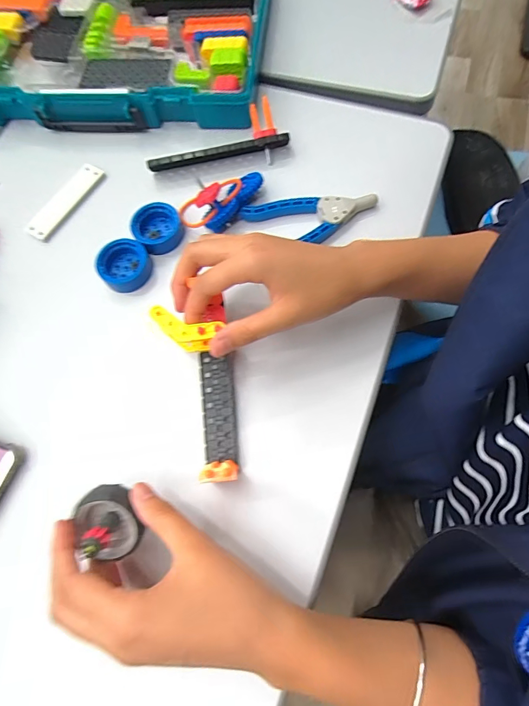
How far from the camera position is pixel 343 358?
33.6 cm

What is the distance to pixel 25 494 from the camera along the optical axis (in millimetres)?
320

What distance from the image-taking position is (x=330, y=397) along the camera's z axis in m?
0.324

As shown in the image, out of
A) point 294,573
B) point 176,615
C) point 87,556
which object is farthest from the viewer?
point 294,573

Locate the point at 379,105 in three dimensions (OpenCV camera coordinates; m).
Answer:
(0.127, -0.272, 0.427)

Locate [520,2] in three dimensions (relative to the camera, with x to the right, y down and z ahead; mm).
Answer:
(898, -1229, 1362)

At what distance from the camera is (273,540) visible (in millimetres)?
290

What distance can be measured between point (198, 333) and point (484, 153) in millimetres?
666

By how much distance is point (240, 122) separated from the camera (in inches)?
16.76

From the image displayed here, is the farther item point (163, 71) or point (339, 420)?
point (163, 71)

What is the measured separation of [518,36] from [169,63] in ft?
4.933

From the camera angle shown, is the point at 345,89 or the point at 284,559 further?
the point at 345,89

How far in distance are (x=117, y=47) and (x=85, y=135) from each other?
105 mm

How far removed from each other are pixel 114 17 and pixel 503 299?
55.8 cm

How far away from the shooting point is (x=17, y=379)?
35.1 cm

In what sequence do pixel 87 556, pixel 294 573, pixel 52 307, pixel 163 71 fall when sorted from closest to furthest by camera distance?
pixel 87 556 → pixel 294 573 → pixel 52 307 → pixel 163 71

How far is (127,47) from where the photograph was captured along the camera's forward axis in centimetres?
43.7

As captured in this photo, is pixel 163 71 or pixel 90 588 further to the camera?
pixel 163 71

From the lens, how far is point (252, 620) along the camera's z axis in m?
0.217

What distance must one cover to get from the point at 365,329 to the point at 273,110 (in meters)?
0.277

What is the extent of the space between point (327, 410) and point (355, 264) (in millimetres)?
119

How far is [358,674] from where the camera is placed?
22.3cm

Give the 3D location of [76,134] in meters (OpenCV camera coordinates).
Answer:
(-0.214, -0.249, 0.442)
